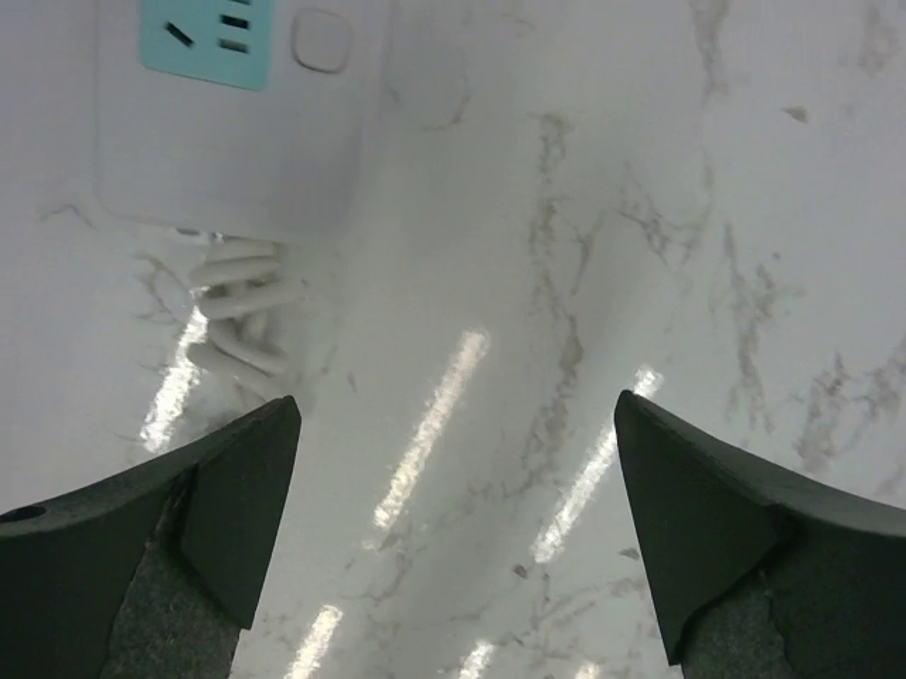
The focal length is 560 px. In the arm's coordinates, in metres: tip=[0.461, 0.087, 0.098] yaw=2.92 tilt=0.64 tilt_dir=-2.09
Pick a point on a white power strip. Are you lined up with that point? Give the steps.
White power strip: at (193, 154)
Where the gripper would land if lowered vertically: (413, 331)
Error right in the image ≈ -0.069 m
Error up in the image ≈ 0.069 m
Image right, in the arm's axes = (cos(yaw), sin(yaw)) = (cos(2.92), sin(2.92)) = (-0.976, 0.220)
Image up, in the arm's axes = (-sin(yaw), cos(yaw)) = (-0.220, -0.976)
Move = error right * image right + error up * image up = -0.069 * (-0.976, 0.220) + 0.069 * (-0.220, -0.976) = (0.052, -0.083) m
New position = tip + move = (0.461, 0.087) + (0.052, -0.083) = (0.513, 0.004) m
Distance to move = sqrt(0.052^2 + (-0.083)^2) = 0.098 m
Lined up (within 0.02 m)? 0.098 >= 0.02, so no
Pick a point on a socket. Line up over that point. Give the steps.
Socket: at (215, 41)
Where the gripper would land if lowered vertically: (413, 331)
Error right in the image ≈ -0.058 m
Error up in the image ≈ 0.100 m
Image right, in the arm's axes = (cos(yaw), sin(yaw)) = (cos(2.92), sin(2.92)) = (-0.976, 0.220)
Image up, in the arm's axes = (-sin(yaw), cos(yaw)) = (-0.220, -0.976)
Move = error right * image right + error up * image up = -0.058 * (-0.976, 0.220) + 0.100 * (-0.220, -0.976) = (0.035, -0.110) m
New position = tip + move = (0.461, 0.087) + (0.035, -0.110) = (0.496, -0.023) m
Distance to move = sqrt(0.035^2 + (-0.110)^2) = 0.115 m
Lined up before moving (within 0.02 m)? 0.115 >= 0.02, so no
